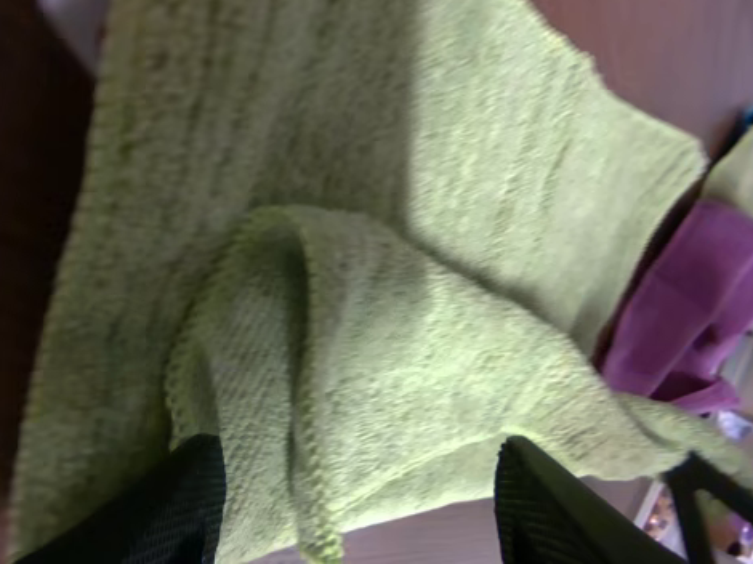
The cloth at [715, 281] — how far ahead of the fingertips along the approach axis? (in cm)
23.4 cm.
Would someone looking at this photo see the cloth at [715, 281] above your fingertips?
Yes.
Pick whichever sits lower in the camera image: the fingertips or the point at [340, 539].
The point at [340, 539].
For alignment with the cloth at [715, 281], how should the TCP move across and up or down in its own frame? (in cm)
Right by 23.8 cm; down by 8.0 cm.
